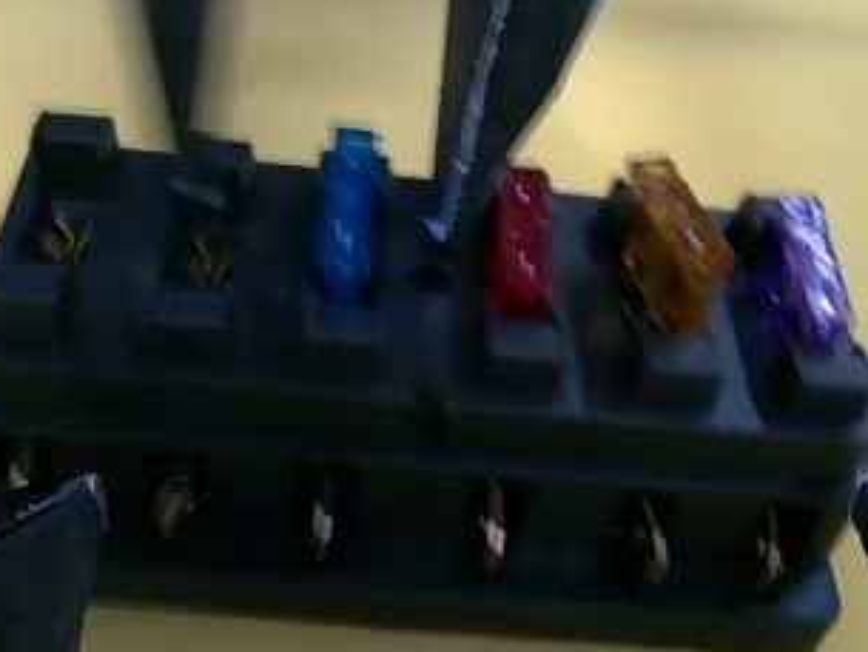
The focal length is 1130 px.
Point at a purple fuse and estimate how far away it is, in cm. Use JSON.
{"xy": [798, 274], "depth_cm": 11.3}
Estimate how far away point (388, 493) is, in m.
0.11
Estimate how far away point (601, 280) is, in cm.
11.8
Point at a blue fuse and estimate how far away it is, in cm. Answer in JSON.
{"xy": [354, 166], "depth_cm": 11.0}
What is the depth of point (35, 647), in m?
0.09
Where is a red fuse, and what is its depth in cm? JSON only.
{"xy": [519, 280], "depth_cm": 10.8}
